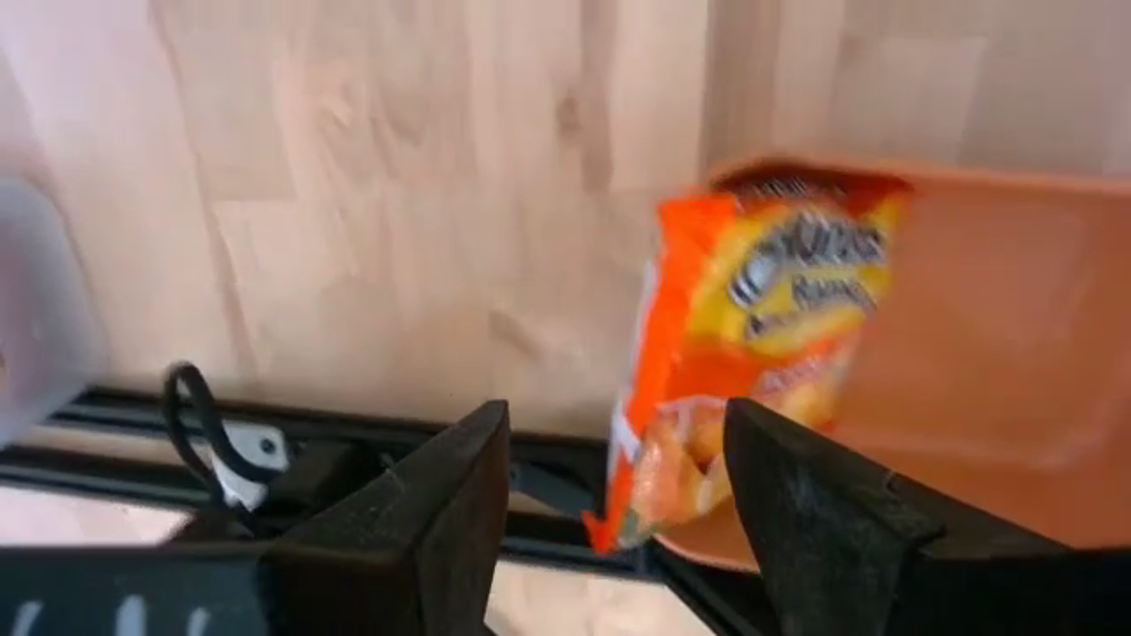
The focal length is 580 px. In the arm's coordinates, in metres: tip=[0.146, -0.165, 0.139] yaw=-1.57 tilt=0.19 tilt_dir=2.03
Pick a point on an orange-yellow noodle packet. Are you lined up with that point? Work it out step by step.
Orange-yellow noodle packet: at (760, 336)
Spot straight below the gripper: (654, 220)
Offset right in the picture ≈ 0.037 m
Offset up in the picture ≈ -0.016 m
Picture right, in the arm's axes = (cos(yaw), sin(yaw)) = (cos(-1.57), sin(-1.57)) = (0.001, -1.000)
Picture up, in the arm's axes = (-sin(yaw), cos(yaw)) = (1.000, 0.001)
Move = offset right * picture right + offset up * picture up = 0.037 * (0.001, -1.000) + (-0.016) * (1.000, 0.001) = (-0.016, -0.037) m
Target = tip + move = (0.146, -0.165) + (-0.016, -0.037) = (0.130, -0.202) m
Distance to move = sqrt((-0.016)^2 + (-0.037)^2) = 0.040 m
Lined up (within 0.02 m)? 0.040 >= 0.02, so no
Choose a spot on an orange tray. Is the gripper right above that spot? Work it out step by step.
Orange tray: at (1008, 354)
Spot straight below the gripper: (654, 220)
Offset right in the picture ≈ 0.152 m
Offset up in the picture ≈ -0.050 m
Picture right, in the arm's axes = (cos(yaw), sin(yaw)) = (cos(-1.57), sin(-1.57)) = (0.001, -1.000)
Picture up, in the arm's axes = (-sin(yaw), cos(yaw)) = (1.000, 0.001)
Move = offset right * picture right + offset up * picture up = 0.152 * (0.001, -1.000) + (-0.050) * (1.000, 0.001) = (-0.050, -0.152) m
Target = tip + move = (0.146, -0.165) + (-0.050, -0.152) = (0.096, -0.317) m
Distance to move = sqrt((-0.050)^2 + (-0.152)^2) = 0.160 m
Lined up (within 0.02 m)? 0.160 >= 0.02, so no
